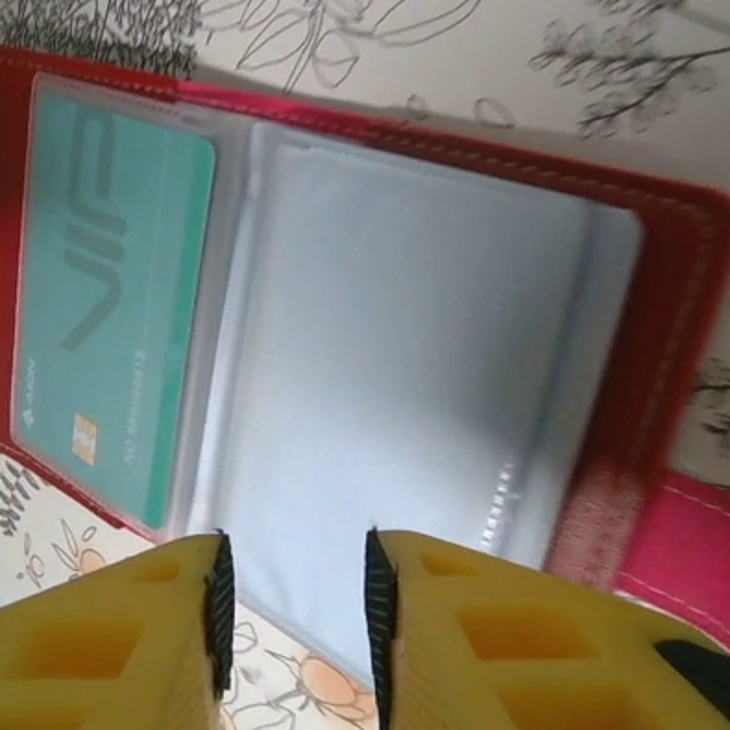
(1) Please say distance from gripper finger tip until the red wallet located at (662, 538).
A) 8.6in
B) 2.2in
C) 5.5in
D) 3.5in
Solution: B
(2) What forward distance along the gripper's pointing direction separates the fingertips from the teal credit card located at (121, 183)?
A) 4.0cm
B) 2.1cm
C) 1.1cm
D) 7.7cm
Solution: D
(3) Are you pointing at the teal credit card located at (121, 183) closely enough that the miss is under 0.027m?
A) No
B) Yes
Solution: A
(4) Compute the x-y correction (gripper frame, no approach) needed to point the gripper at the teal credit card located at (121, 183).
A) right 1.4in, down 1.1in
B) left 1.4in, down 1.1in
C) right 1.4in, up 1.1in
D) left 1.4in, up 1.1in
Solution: D
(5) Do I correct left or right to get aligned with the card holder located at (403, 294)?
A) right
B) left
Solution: A
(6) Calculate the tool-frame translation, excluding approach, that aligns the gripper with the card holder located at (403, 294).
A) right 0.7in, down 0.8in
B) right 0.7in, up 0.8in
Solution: B
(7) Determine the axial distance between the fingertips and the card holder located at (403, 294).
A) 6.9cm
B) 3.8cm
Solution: B
